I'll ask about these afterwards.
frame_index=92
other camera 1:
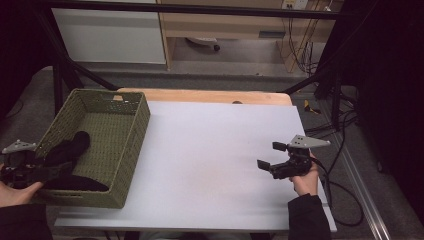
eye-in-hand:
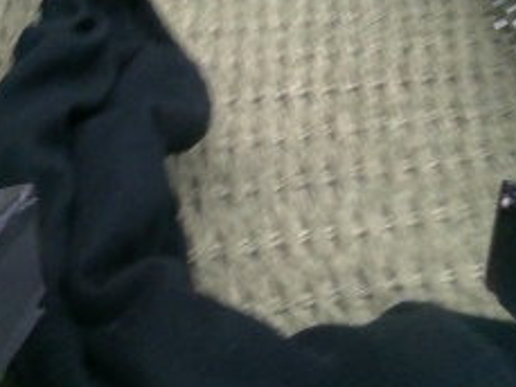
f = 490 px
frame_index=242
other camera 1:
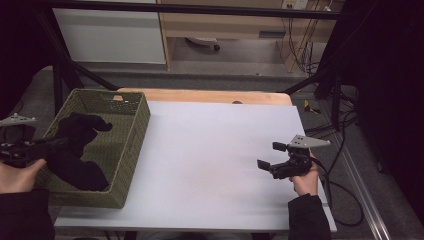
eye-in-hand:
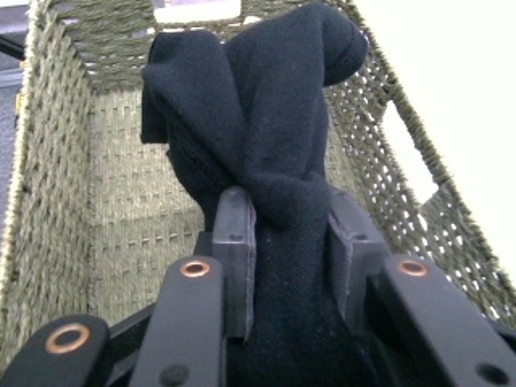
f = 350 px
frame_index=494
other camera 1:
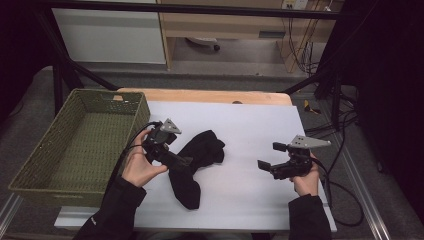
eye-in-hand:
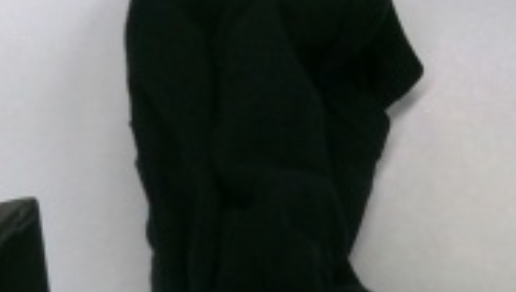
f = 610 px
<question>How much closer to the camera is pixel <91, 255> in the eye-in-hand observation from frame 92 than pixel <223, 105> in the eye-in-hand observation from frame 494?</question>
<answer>54 mm</answer>
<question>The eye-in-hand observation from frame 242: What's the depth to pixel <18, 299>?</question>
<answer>175 mm</answer>
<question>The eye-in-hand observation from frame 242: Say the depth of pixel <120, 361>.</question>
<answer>63 mm</answer>
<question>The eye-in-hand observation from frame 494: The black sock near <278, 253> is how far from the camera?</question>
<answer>163 mm</answer>
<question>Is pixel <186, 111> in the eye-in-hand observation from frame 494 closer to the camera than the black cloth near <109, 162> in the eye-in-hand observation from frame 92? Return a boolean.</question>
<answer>false</answer>
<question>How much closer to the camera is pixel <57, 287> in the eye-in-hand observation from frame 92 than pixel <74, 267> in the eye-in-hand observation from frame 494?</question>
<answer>111 mm</answer>
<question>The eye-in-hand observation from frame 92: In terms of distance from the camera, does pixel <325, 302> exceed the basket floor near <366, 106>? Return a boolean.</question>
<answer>false</answer>
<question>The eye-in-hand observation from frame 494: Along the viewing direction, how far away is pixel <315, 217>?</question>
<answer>171 mm</answer>
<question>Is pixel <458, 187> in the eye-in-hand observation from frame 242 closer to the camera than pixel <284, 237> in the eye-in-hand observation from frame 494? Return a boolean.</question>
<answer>false</answer>
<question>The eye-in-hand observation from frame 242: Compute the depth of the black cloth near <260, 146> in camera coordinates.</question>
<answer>102 mm</answer>
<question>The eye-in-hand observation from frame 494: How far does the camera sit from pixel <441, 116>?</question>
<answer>270 mm</answer>
